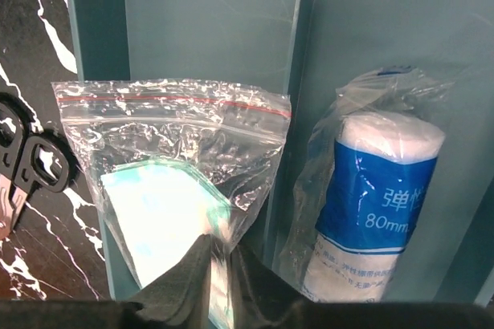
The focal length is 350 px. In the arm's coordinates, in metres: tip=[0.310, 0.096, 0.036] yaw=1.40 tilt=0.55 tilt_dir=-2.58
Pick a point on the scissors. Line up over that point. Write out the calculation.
Scissors: at (22, 172)
Spot straight below the gripper: (236, 217)
Offset right in the picture ≈ -0.131 m
Offset up in the picture ≈ 0.005 m
Picture right, in the arm's axes = (cos(yaw), sin(yaw)) = (cos(1.40), sin(1.40)) = (0.170, 0.985)
Picture up, in the arm's axes = (-sin(yaw), cos(yaw)) = (-0.985, 0.170)
Move = offset right × picture right + offset up × picture up = -0.131 × (0.170, 0.985) + 0.005 × (-0.985, 0.170) = (-0.027, -0.128) m
New position = tip + move = (0.310, 0.096) + (-0.027, -0.128) = (0.283, -0.032) m
Length of the move = √((-0.027)² + (-0.128)²) = 0.131 m
Lined up already (within 0.02 m)? 0.131 ≥ 0.02, so no
